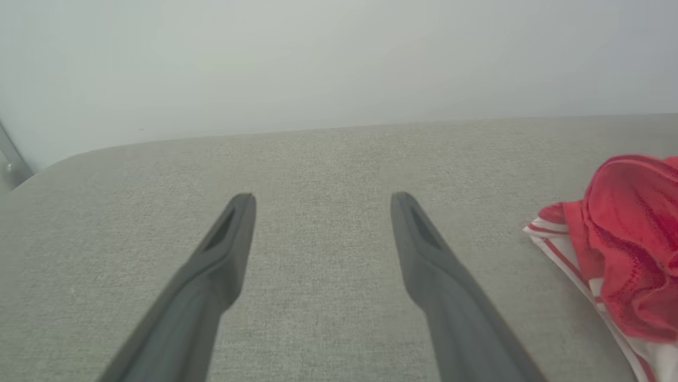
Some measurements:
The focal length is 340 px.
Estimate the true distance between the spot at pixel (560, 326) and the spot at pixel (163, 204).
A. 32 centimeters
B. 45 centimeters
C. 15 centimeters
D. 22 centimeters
A.
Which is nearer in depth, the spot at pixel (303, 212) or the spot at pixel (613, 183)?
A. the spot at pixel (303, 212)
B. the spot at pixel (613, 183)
B.
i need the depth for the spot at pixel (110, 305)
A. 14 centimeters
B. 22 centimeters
B.
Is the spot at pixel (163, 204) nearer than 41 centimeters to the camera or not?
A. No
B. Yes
B.
